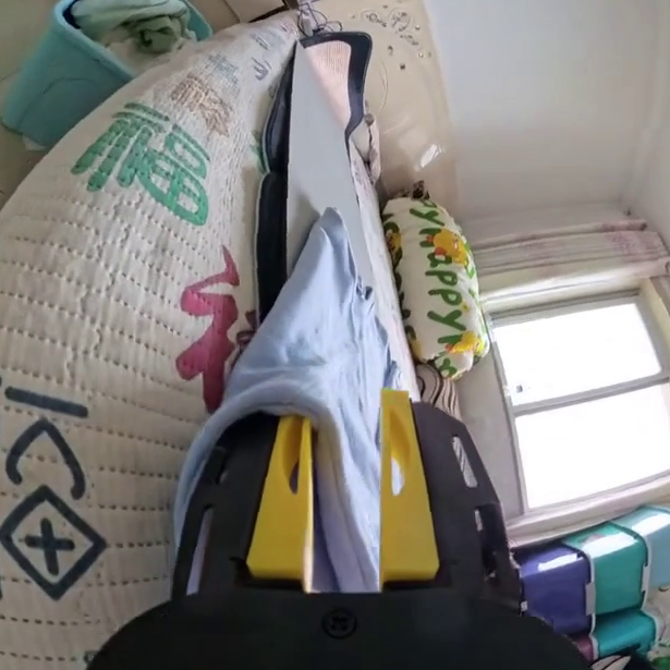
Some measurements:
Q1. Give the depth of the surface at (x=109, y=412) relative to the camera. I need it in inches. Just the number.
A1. 4.0

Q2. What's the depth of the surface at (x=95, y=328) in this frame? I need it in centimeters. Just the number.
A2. 10.9

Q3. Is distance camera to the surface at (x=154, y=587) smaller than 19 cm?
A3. yep

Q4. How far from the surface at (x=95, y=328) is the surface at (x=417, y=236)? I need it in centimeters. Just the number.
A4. 180.5

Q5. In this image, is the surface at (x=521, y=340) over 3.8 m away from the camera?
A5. nope

